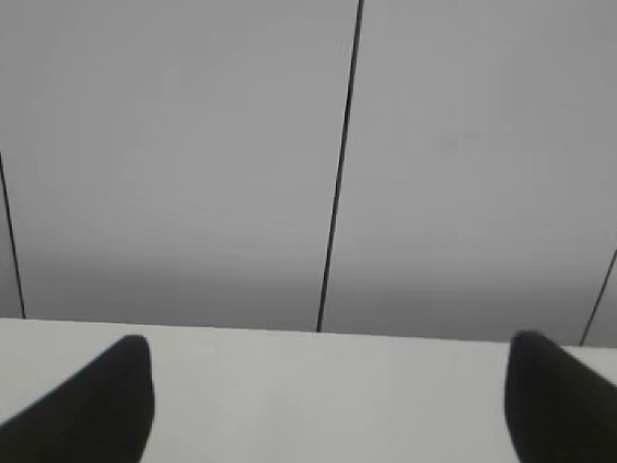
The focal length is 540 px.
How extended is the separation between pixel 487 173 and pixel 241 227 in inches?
10.47

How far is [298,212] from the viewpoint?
1.896 ft

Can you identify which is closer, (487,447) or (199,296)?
(487,447)

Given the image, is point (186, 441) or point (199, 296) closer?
point (186, 441)

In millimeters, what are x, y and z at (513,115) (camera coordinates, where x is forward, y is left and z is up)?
(521, -201, 114)

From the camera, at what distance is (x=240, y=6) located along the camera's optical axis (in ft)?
1.583

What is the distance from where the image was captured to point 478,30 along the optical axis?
48.7cm

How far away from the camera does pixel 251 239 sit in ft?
1.944

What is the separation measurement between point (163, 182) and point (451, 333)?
38.3cm

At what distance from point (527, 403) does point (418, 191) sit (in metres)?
0.474

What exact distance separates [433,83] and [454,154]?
77 mm

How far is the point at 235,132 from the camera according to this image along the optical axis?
538mm

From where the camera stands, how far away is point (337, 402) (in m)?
0.471

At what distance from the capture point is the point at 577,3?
474 mm

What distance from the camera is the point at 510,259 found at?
60.1 centimetres

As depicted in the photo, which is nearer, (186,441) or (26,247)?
(186,441)

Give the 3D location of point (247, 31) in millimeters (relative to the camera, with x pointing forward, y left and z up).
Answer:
(493, 56, 184)

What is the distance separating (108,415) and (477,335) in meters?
0.625

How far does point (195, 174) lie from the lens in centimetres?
55.8

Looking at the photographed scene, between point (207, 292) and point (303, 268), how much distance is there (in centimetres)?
11.6

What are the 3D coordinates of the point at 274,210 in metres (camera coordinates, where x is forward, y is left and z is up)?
(0.577, 0.037, 0.022)
